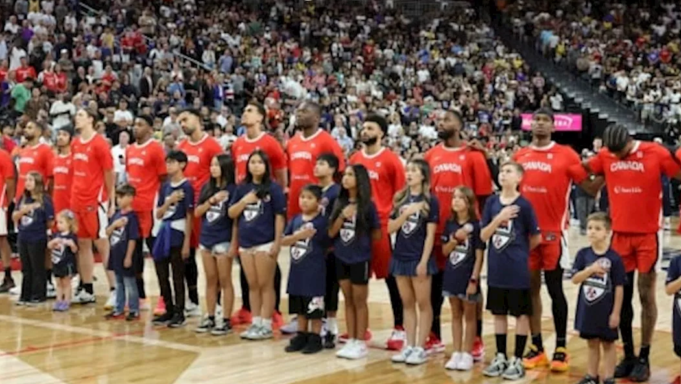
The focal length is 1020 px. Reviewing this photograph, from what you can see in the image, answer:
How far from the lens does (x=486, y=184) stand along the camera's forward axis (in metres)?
7.24

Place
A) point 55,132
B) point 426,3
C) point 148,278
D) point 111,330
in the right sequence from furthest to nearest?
point 426,3
point 55,132
point 148,278
point 111,330

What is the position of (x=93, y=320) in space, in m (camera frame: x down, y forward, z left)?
(1.09, 8.76, 2.11)

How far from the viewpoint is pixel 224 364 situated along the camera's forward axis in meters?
7.07

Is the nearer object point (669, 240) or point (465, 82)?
point (669, 240)

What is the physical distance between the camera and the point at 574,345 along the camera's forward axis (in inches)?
306

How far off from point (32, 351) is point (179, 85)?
11.0 m

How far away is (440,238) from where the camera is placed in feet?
23.6

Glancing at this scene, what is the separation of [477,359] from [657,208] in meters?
1.66

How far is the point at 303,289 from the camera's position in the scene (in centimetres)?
734

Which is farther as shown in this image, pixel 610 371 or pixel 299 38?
pixel 299 38

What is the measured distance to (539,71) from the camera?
27663mm

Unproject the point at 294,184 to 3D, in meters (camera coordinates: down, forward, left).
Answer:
(-0.06, 8.08, 0.36)

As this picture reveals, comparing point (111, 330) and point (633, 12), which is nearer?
point (111, 330)

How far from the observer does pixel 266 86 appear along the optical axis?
69.0 feet

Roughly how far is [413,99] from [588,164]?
56.4 feet

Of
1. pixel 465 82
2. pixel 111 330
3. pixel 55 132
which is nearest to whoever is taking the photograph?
pixel 111 330

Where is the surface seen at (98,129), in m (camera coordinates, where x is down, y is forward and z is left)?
(-0.72, 11.99, 2.81)

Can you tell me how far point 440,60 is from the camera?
2654 cm

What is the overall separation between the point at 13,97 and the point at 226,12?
9.79 metres

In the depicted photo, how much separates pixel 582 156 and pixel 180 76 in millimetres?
7193

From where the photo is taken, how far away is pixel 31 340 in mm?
7915

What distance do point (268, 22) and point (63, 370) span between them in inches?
791
